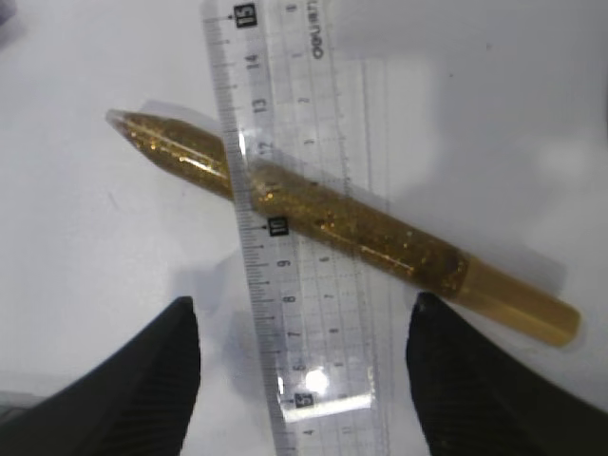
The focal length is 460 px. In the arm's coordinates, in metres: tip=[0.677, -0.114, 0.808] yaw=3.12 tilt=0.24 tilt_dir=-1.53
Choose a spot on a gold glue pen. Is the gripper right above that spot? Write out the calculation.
Gold glue pen: at (342, 223)
Spot straight below the gripper: (301, 300)
Offset right in the image ≈ 0.011 m
Offset up in the image ≈ 0.022 m
Image right, in the arm's axes = (cos(yaw), sin(yaw)) = (cos(3.12), sin(3.12)) = (-1.000, 0.022)
Image up, in the arm's axes = (-sin(yaw), cos(yaw)) = (-0.022, -1.000)
Move = offset right * image right + offset up * image up = 0.011 * (-1.000, 0.022) + 0.022 * (-0.022, -1.000) = (-0.011, -0.022) m
Target = tip + move = (0.677, -0.114) + (-0.011, -0.022) = (0.666, -0.136) m
Length of the move = sqrt((-0.011)^2 + (-0.022)^2) = 0.025 m
Lined up (within 0.02 m)? 0.025 >= 0.02, so no
